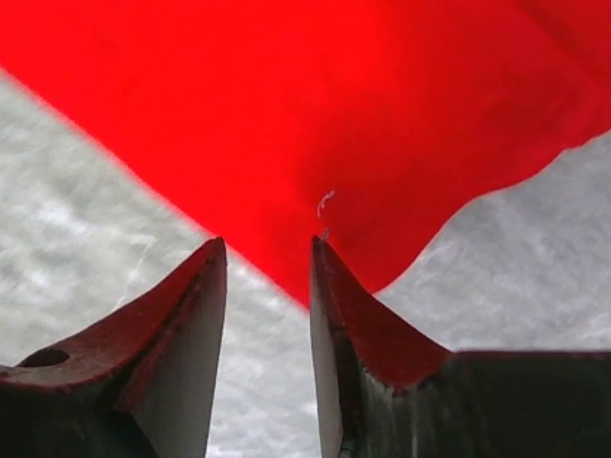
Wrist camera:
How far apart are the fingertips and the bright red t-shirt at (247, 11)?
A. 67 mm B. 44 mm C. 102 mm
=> A
